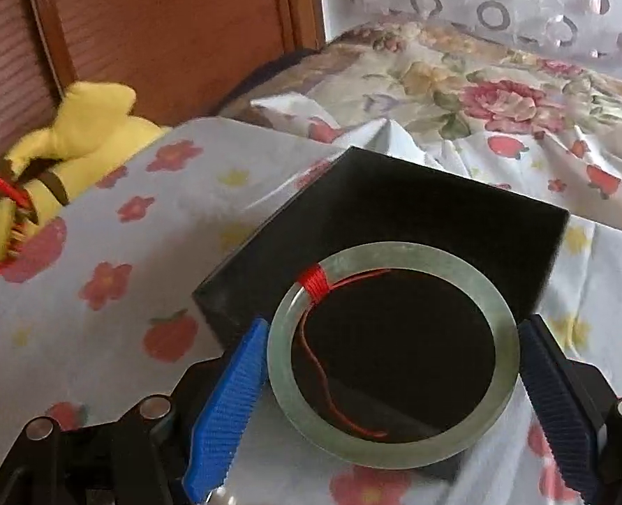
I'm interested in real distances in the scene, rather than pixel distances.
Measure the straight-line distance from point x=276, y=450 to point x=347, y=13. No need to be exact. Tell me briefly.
Around 2245 millimeters.
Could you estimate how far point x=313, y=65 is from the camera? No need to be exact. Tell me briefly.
I'd estimate 1067 millimeters.
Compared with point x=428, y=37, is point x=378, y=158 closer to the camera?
yes
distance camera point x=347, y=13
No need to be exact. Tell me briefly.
I'd say 1989 millimeters.
